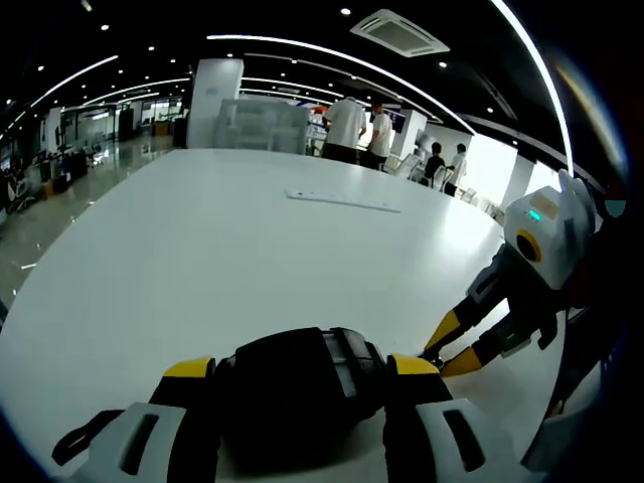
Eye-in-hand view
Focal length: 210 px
[request] How far away does the black tape measure case seen at x=301, y=386 sit from the point where this was shot? [mm] Roughly is fine. Return JSON.
[reply] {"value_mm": 65}
[request] depth of the point at x=210, y=128
[mm] Roughly is fine. Return JSON.
[reply] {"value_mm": 3766}
[request] How far is the point at x=460, y=114 from where the picture was taken? [mm] Roughly is fine. Return JSON.
[reply] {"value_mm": 3600}
[request] How much distance separates the camera from the point at x=161, y=269? [mm] Roughly is fine. Return JSON.
[reply] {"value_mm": 191}
[request] Find the depth of the point at x=171, y=134. [mm] Roughly is fine. Return JSON.
[reply] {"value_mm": 3838}
[request] From where this photo was taken, how far away is the point at x=407, y=308? [mm] Roughly is fine. Return JSON.
[reply] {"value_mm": 227}
[request] Check which of the point at x=436, y=234 and the point at x=387, y=244 is farther from the camera. Return JSON.
[reply] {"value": "point at x=436, y=234"}
[request] Give the 3D distance separating the black tape measure case seen at x=301, y=386 and the point at x=161, y=269. [mm] Roughly is fine. Return JSON.
[reply] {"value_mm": 205}
